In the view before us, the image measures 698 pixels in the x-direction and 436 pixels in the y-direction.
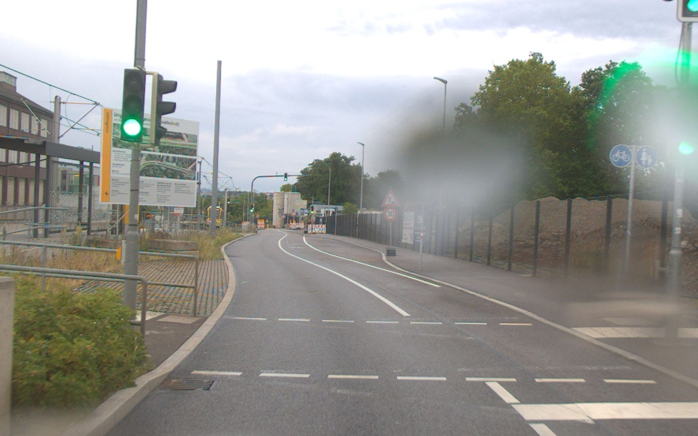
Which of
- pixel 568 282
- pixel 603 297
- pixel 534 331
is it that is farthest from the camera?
pixel 568 282

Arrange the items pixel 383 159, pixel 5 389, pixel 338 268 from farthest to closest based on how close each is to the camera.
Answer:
pixel 383 159, pixel 338 268, pixel 5 389

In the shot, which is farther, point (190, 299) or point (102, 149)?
point (102, 149)

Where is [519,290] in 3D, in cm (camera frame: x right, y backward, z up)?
(372, -1572, -151)

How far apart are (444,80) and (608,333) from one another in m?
26.4

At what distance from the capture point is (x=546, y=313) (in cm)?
1193

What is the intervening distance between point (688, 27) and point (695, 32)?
0.11 metres

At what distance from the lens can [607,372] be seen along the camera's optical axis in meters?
7.31

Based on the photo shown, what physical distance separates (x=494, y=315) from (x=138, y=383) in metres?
7.06

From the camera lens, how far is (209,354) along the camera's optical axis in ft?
27.6

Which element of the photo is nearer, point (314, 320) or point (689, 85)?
point (689, 85)

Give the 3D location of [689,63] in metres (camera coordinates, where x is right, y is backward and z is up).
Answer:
(4.35, -9.09, 1.88)

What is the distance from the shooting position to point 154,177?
1005 inches

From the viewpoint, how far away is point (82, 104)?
1504 inches

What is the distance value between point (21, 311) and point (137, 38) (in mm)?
5252

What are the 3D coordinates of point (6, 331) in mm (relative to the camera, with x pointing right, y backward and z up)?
(-2156, -4654, -681)

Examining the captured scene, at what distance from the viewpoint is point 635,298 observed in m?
14.3

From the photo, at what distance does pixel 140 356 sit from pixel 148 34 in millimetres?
4586

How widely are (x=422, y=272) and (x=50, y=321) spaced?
16156 mm

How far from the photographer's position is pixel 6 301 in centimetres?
460

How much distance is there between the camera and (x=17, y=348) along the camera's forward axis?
4.84 metres

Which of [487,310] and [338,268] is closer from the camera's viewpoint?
[487,310]

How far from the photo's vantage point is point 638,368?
7.55 meters
